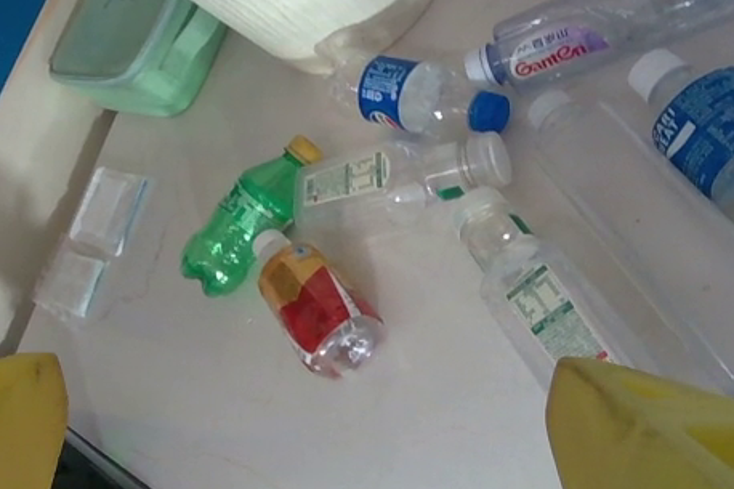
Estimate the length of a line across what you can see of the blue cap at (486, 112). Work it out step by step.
True size ≈ 3.1 cm
Opposite edges: (468, 112), (510, 112)
Size in the image = 510 - 468 = 42 px
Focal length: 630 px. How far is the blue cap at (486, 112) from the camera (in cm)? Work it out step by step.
Depth = focal length · true size / size in the image = 630 · 3.1 / 42 = 46.5 cm
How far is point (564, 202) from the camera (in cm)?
42.3
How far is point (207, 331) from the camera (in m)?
0.584
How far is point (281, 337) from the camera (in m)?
0.528
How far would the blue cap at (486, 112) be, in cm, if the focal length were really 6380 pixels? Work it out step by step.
Depth = focal length · true size / size in the image = 6380 · 3.1 / 42 = 470.9 cm
